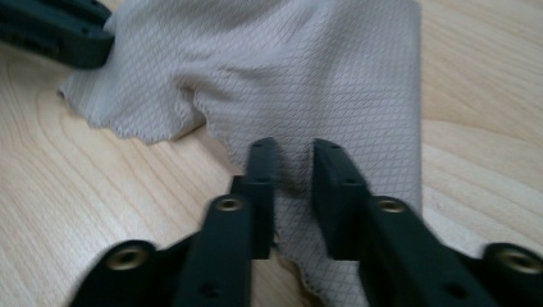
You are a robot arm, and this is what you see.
Estimate the distance from the camera to the spot at pixel (158, 223). Report lengths in inches.
Answer:
4.2
Estimate depth: the spot at pixel (265, 207). Report lengths in inches.
Answer:
2.8
Give an estimate of the distance between the spot at pixel (197, 141) and the spot at pixel (14, 244). Report lengths in inches.
Answer:
3.0
The spot at pixel (265, 207) to the spot at pixel (258, 224), how far, in inches?
Answer:
0.2
